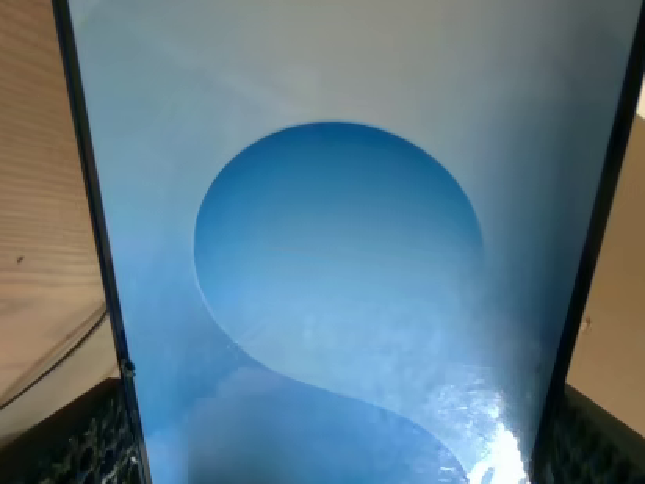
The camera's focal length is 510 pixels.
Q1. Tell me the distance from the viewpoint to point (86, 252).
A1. About 0.336 m.

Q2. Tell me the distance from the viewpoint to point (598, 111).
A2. About 0.067 m.

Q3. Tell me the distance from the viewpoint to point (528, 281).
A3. About 0.077 m.

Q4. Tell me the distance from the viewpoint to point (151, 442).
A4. About 0.093 m.

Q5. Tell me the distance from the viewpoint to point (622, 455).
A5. About 0.066 m.

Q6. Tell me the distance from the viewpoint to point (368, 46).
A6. About 0.066 m.

